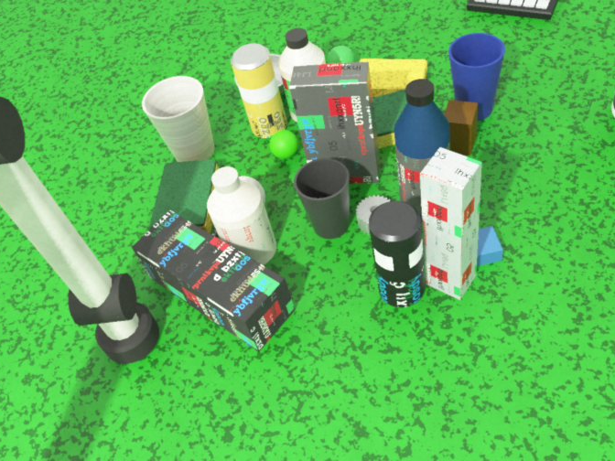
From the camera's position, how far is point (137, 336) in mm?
779

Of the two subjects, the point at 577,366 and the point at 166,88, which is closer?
the point at 577,366

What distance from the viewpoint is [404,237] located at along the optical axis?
684mm

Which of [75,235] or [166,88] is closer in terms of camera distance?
[75,235]

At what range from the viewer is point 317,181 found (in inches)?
33.49

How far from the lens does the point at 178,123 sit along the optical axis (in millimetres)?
907

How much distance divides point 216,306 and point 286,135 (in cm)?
28.8

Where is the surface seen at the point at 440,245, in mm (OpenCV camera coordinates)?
(140, 16, 722)

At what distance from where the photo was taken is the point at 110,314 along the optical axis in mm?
727

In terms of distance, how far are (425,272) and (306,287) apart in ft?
0.472

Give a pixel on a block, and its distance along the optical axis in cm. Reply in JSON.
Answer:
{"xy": [461, 125], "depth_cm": 87.5}

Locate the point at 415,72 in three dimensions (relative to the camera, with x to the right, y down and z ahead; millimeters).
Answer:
(155, -228, 993)

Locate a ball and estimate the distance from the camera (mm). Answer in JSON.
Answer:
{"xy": [284, 144], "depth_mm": 935}

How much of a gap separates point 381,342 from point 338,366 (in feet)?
0.180

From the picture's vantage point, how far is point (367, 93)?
78.8cm

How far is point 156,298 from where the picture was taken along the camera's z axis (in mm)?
851

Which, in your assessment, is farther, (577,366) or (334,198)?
(334,198)

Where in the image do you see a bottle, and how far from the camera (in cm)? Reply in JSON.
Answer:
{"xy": [418, 138], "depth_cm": 75.0}

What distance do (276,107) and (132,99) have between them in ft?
0.937

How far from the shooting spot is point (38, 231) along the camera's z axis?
0.617 meters

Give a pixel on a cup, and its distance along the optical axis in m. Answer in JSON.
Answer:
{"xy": [183, 127], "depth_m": 0.916}
